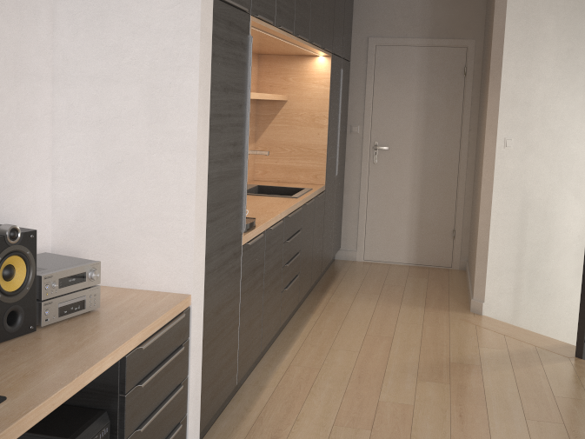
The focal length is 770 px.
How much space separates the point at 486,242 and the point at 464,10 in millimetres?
2444

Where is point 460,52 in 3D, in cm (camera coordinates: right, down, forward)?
(153, -153, 705)

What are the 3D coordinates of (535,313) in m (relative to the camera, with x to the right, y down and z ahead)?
(1.89, 0.73, 6.09)

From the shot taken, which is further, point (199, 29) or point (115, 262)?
point (115, 262)

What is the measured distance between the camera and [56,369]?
2.12 metres

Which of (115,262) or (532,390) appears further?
(532,390)

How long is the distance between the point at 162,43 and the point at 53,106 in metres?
0.52

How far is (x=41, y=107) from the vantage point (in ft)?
9.53

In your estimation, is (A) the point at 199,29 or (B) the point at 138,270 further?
(B) the point at 138,270

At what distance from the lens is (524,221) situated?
5.86 metres

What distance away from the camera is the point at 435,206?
7.29 m

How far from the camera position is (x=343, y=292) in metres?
6.24

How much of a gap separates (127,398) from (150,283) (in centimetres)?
67

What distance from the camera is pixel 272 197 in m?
5.26

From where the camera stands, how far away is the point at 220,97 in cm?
316

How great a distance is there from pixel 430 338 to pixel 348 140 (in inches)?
108

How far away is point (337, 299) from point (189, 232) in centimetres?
320

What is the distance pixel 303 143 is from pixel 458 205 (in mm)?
1849

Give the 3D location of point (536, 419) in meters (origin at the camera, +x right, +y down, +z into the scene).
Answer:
(1.20, 0.98, 3.88)

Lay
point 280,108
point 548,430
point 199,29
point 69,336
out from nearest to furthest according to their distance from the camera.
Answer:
1. point 69,336
2. point 199,29
3. point 548,430
4. point 280,108

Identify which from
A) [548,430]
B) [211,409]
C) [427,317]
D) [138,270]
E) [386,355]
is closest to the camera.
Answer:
[138,270]

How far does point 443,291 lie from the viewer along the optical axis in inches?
253

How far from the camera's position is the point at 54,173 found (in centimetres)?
302
